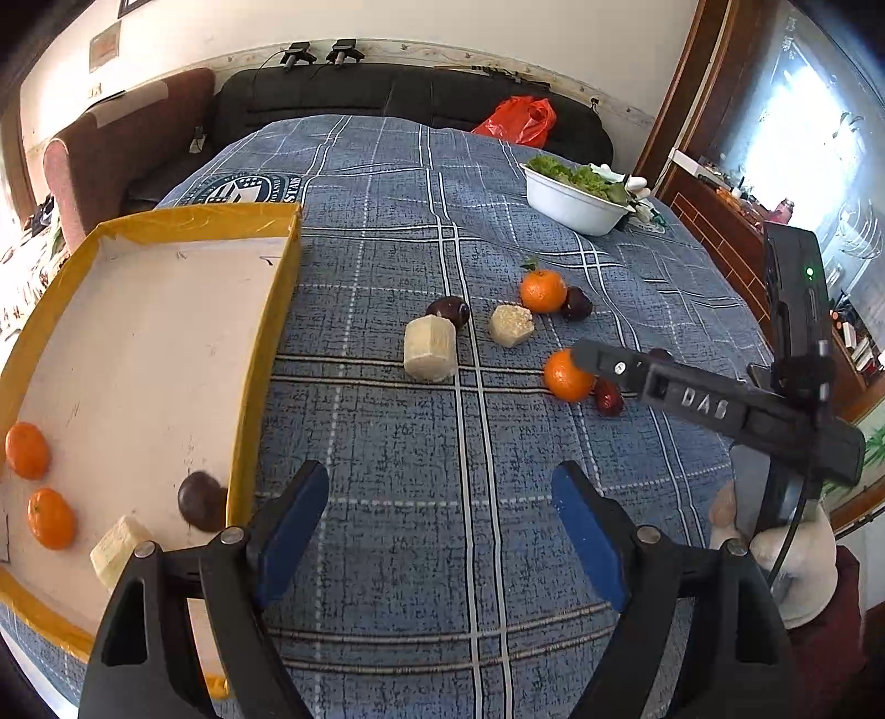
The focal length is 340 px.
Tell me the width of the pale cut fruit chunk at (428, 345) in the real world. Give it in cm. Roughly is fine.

~3 cm

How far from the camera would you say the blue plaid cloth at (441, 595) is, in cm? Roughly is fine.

~14 cm

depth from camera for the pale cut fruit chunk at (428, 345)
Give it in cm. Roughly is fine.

~19 cm

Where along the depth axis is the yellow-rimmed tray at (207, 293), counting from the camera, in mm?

~211 mm

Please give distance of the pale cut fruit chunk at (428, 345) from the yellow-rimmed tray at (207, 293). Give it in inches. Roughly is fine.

~7 in

